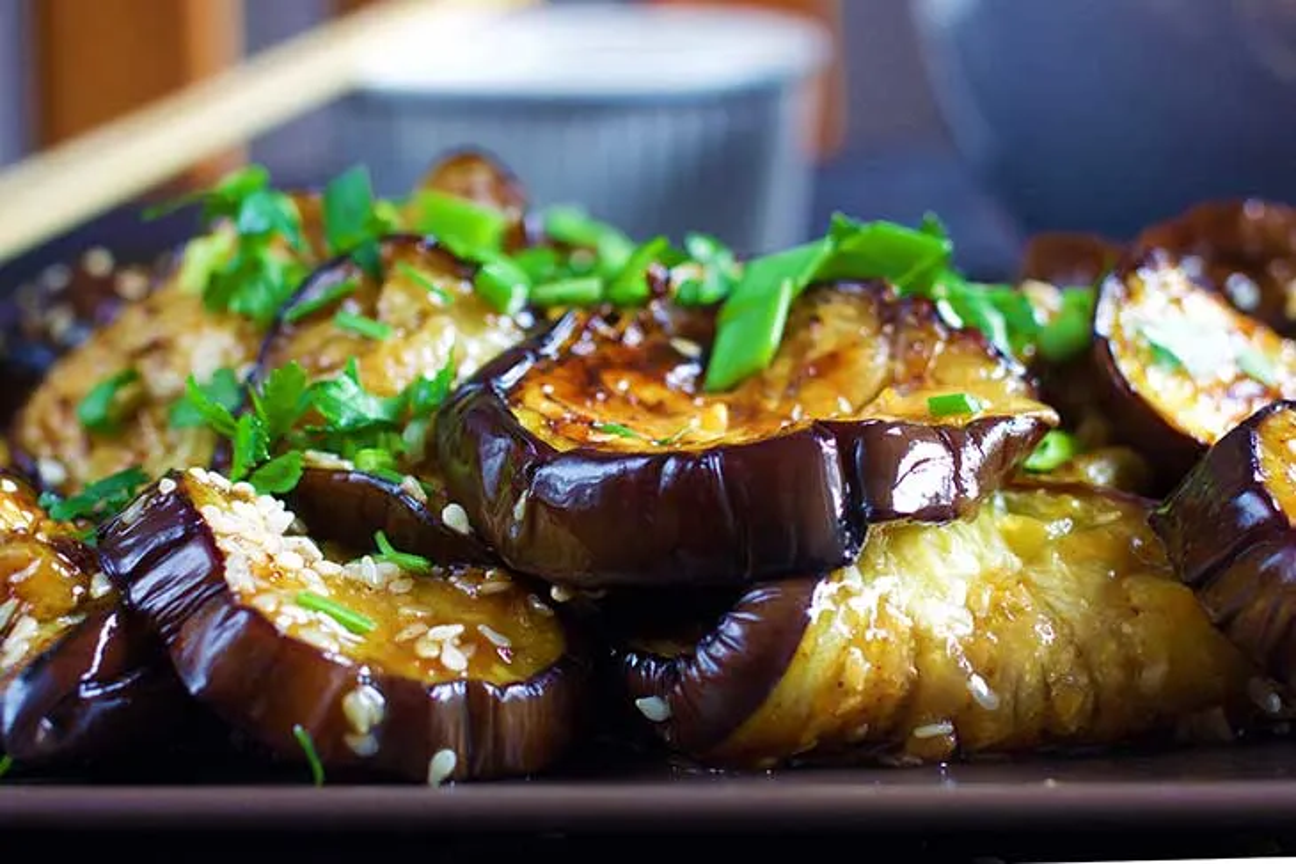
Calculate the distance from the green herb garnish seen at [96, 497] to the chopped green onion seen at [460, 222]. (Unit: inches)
2.7 in
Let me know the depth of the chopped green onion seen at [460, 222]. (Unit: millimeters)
340 mm
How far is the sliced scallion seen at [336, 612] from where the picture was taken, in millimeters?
249 mm
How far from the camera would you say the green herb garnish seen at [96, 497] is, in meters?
0.292 m
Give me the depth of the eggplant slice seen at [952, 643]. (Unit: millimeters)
256 mm
